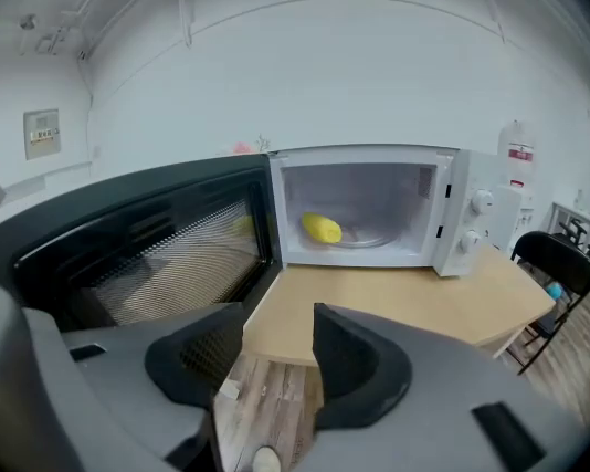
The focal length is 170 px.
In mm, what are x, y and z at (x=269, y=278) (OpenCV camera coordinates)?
(-48, 80, 309)

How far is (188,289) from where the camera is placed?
155 mm

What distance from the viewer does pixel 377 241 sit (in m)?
0.353

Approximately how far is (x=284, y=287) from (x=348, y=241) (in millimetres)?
167

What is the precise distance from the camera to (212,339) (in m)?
0.067

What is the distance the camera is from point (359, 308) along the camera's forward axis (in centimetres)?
27.0

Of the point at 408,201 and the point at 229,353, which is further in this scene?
the point at 408,201

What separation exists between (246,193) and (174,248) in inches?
4.87

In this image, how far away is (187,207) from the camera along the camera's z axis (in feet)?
0.439

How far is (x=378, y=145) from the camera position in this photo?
22.7cm

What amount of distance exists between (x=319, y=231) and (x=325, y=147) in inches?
6.24

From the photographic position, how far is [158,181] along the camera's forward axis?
0.326 ft

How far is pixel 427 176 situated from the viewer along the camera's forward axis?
0.261 metres

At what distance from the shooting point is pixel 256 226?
0.269m

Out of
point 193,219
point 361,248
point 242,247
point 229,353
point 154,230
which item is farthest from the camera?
point 361,248

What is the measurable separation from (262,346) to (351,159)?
1.037 feet

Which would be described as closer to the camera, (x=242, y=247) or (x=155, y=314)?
(x=155, y=314)

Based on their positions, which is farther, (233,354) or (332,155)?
(332,155)

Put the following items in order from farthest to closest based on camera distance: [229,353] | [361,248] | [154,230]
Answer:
[361,248]
[154,230]
[229,353]

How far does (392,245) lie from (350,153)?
219 millimetres

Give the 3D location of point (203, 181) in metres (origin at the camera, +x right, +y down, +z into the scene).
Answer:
(-0.089, -0.052, 0.143)

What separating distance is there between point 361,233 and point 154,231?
397 millimetres

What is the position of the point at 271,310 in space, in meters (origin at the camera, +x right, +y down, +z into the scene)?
(-0.040, 0.130, 0.279)
